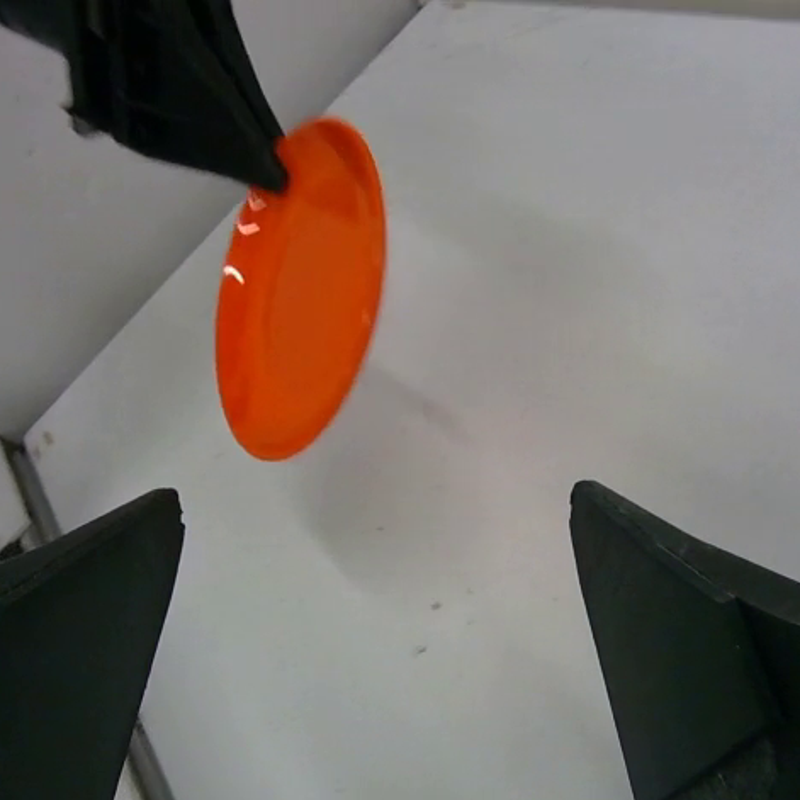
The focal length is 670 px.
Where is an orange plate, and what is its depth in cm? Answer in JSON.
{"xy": [303, 272], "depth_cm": 31.1}
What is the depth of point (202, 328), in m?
0.67
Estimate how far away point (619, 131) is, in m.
0.52
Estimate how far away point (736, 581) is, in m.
0.09
